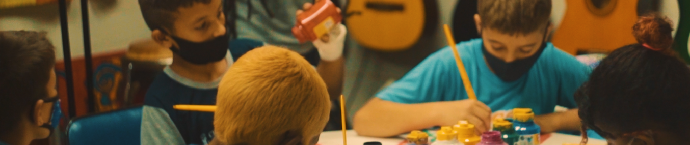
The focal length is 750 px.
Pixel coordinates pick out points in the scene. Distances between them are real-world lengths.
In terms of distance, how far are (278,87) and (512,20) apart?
1.28 m

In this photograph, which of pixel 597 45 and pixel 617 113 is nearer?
pixel 617 113

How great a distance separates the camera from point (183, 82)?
247cm

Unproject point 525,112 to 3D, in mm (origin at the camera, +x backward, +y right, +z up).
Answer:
(-2158, 530, -117)

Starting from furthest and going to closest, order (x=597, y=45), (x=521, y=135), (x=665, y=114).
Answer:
(x=597, y=45), (x=521, y=135), (x=665, y=114)

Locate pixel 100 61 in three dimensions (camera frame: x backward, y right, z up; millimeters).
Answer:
(-2580, -823, 36)

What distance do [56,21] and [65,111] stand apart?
0.94ft

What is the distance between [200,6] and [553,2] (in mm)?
1220

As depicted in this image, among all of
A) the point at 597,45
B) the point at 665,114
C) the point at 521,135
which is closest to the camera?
the point at 665,114

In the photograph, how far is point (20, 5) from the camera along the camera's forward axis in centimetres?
241

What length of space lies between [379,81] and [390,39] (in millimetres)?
172

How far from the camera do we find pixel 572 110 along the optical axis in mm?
2651

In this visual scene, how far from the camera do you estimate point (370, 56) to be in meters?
2.97

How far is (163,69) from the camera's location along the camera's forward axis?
2.52m

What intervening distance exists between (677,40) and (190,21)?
1500mm

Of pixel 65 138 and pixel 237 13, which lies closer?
pixel 65 138

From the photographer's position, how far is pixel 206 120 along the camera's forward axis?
2461mm

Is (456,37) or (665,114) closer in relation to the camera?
(665,114)

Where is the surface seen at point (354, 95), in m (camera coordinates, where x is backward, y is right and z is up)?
(-2.93, 0.04, -0.09)

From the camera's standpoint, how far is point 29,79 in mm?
2087

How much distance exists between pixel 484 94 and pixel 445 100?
0.15m

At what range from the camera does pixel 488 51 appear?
2.75 meters

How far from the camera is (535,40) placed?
105 inches
